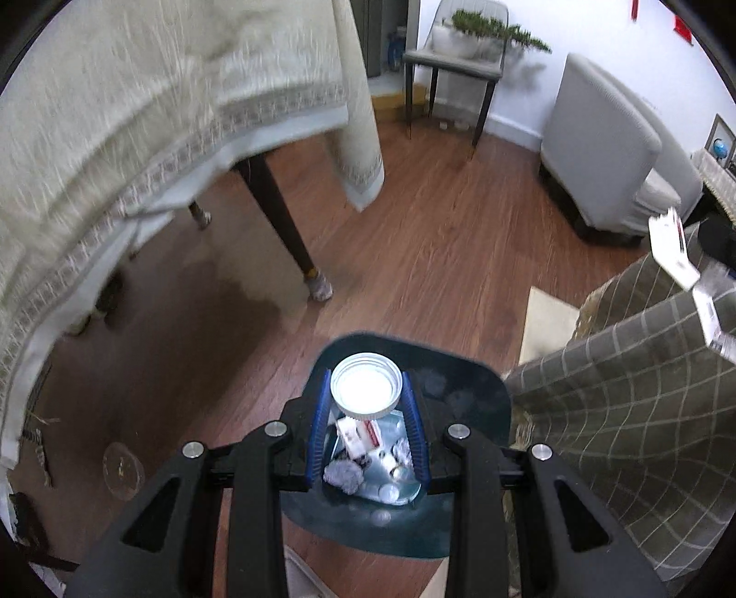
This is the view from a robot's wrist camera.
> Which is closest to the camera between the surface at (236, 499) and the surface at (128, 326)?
the surface at (236, 499)
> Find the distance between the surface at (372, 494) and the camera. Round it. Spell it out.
forty-three centimetres
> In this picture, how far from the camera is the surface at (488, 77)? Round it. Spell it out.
seventy-three centimetres
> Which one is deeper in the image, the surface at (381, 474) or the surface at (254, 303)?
the surface at (254, 303)
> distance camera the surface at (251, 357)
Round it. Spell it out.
fifty-eight centimetres
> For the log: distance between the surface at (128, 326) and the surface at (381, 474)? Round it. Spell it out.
seventy-eight centimetres
